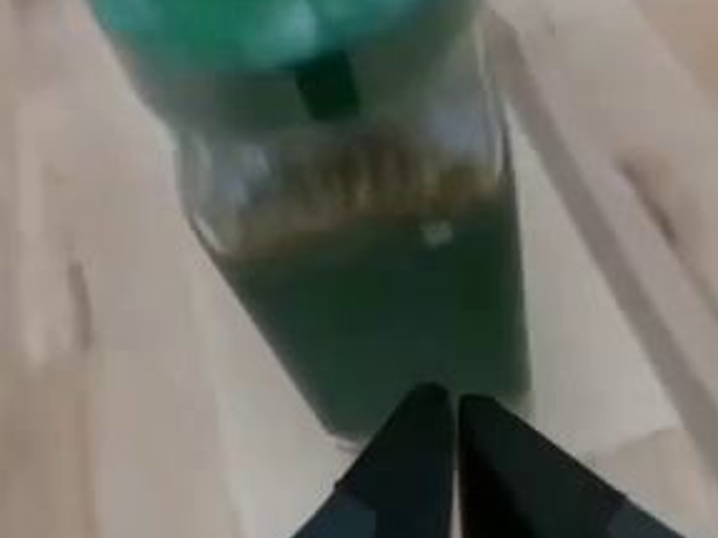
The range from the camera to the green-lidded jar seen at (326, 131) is 9.1 cm.
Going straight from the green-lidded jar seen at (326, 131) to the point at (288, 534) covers 9.9 cm.
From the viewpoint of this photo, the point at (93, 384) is 19.1 cm away.
